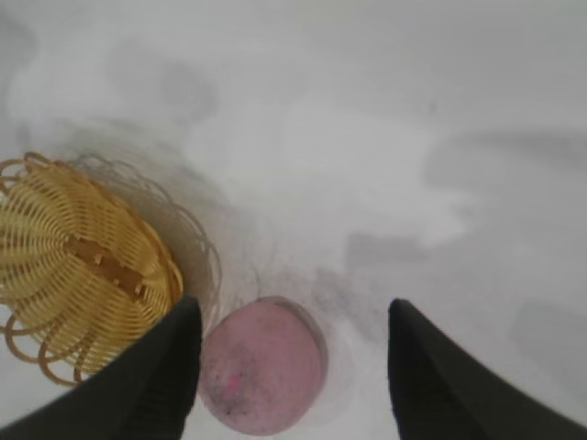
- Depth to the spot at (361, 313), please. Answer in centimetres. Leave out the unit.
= 23.6
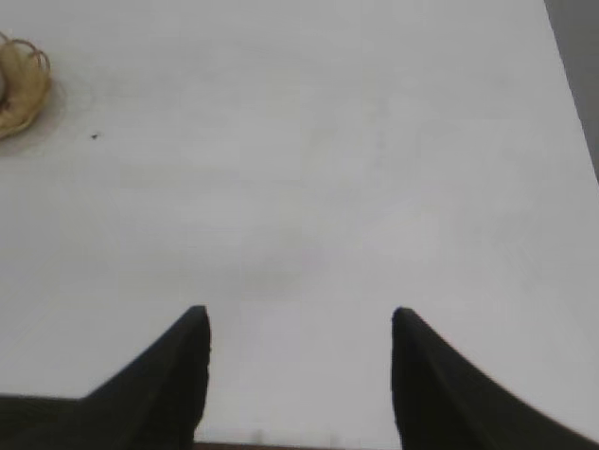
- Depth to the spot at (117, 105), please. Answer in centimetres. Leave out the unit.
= 42.6
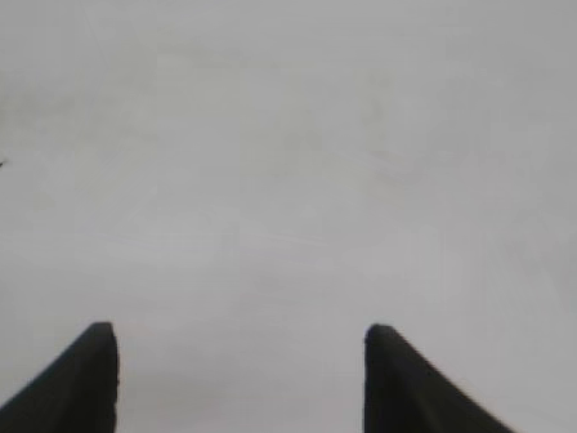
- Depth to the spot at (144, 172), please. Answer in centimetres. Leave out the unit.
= 40.9
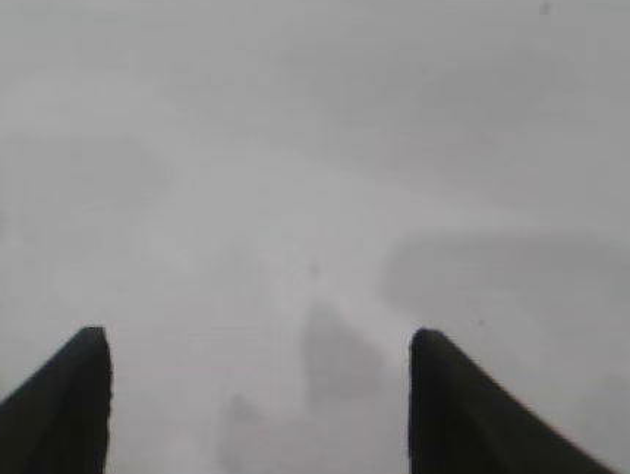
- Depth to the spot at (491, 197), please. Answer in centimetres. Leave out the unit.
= 24.9
